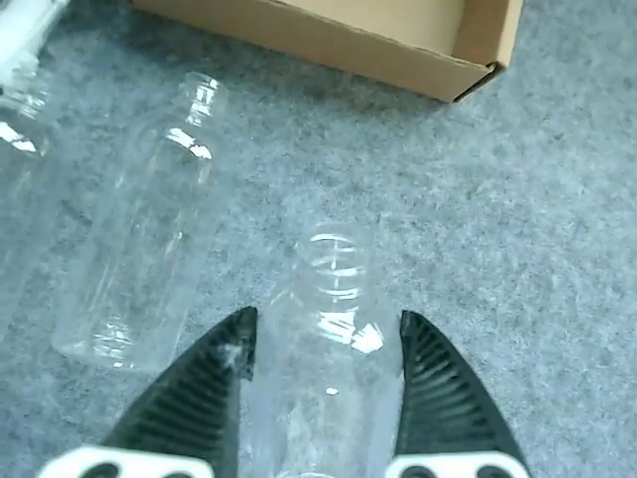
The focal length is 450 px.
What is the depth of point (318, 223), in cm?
20.2
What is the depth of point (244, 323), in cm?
11.7
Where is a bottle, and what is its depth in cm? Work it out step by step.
Location: (135, 273)
Opposite edges: (105, 365), (200, 74)
Apparent size = √((200 − 105)² + (365 − 74)²) = 306 px
Real size ≈ 12.9 cm
Distance from the camera = focal length × real size ÷ apparent size = 450 × 12.9 ÷ 306 = 19.0 cm
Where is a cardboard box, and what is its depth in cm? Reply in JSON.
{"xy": [356, 44], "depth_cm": 17.7}
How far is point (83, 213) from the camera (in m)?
0.185
